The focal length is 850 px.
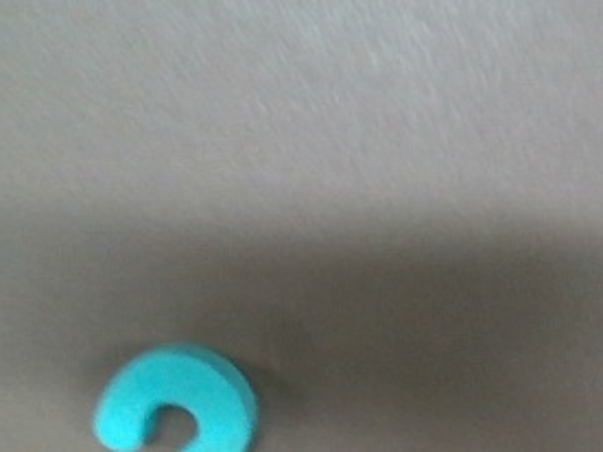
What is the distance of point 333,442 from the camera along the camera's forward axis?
0.147m

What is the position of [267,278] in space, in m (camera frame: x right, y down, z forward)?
(-0.005, 0.009, 0.146)

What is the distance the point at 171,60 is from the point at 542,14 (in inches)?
2.39

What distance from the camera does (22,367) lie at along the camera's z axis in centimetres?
15.2

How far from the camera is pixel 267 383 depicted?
0.148m

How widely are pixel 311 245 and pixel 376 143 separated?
20 millimetres

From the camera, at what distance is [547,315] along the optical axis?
141 millimetres

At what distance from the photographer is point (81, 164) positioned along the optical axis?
147 mm

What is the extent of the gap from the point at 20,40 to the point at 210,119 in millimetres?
32

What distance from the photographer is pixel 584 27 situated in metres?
0.136

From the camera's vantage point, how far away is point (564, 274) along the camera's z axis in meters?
0.140

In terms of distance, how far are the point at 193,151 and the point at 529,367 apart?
0.068 m

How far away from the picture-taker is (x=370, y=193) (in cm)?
14.3

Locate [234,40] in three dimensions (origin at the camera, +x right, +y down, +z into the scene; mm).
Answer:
(-10, -30, 143)

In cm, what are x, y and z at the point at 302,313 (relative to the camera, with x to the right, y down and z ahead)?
(0.0, 1.5, 14.6)

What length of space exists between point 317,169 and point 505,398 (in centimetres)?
5.1

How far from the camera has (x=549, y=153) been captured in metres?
0.138
